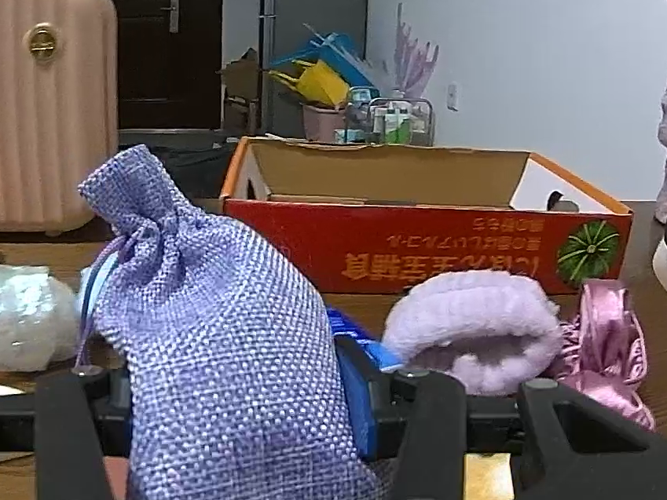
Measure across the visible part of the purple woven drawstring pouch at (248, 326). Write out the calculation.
Real span ≈ 4.7 cm
Endpoints: (117, 353), (325, 311)
Span in the image = √((325 − 117)² + (353 − 311)²) = 212 px
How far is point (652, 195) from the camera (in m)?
0.910
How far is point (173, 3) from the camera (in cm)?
457.9
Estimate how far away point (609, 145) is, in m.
1.050
